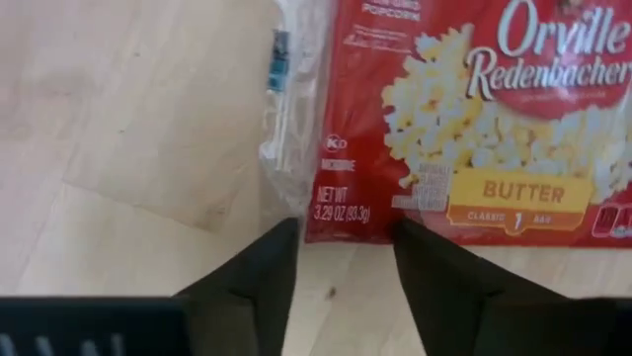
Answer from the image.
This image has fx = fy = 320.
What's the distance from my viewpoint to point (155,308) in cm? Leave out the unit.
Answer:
3.5
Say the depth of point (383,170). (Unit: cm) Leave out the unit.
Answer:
9.7
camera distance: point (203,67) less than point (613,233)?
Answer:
Yes
